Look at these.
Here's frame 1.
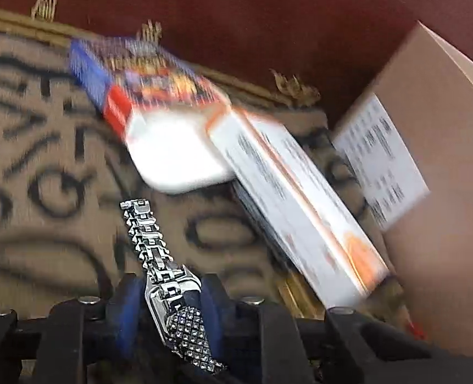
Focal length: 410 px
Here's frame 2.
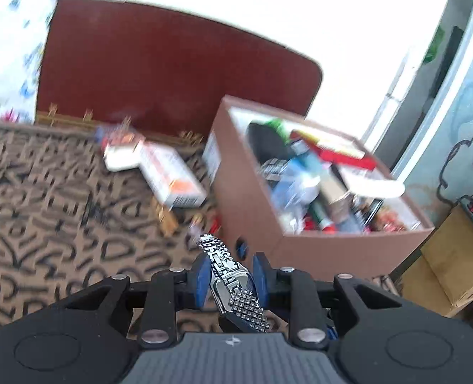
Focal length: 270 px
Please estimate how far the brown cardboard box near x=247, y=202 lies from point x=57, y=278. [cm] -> ~21.3cm.
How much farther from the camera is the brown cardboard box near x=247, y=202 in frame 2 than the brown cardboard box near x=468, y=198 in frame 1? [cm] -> 7.8cm.
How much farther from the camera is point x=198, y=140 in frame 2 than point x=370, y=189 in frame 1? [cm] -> 21.7cm.
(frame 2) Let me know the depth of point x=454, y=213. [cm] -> ~79.0cm.
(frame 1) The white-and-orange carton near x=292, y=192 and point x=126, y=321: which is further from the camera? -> The white-and-orange carton near x=292, y=192.
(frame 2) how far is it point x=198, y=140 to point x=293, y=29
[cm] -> ~27.6cm.
